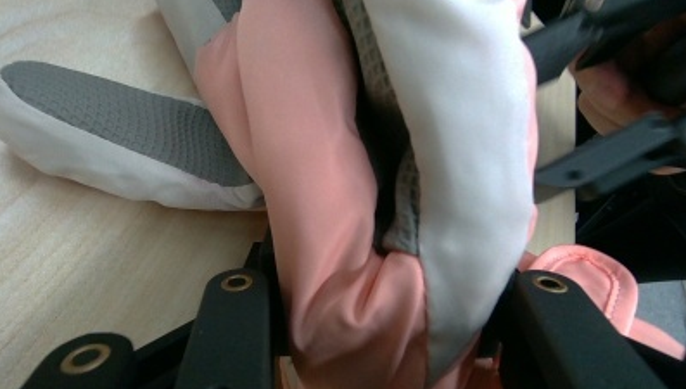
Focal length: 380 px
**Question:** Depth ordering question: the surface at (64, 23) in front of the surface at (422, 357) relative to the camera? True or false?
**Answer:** False

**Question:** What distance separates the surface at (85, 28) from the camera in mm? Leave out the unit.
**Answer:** 108

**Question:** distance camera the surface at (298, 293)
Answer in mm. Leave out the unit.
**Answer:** 70

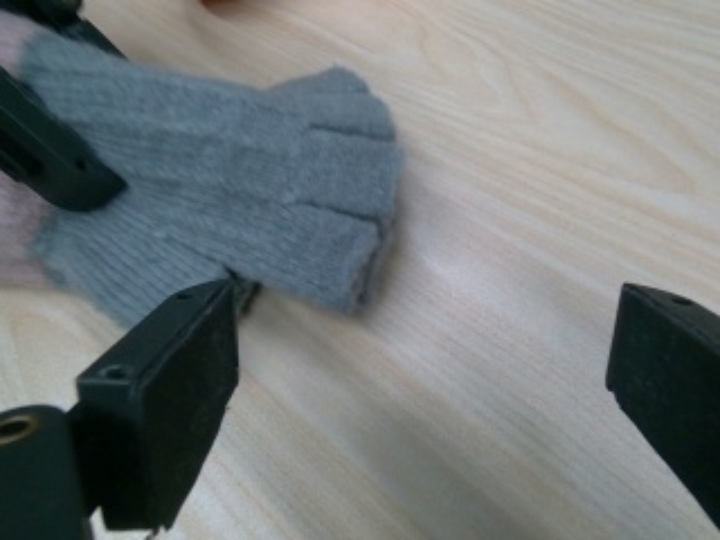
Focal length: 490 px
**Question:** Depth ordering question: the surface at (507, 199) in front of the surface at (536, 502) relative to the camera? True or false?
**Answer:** False

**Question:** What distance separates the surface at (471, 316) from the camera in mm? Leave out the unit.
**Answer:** 143

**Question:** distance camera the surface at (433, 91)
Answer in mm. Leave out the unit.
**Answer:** 185

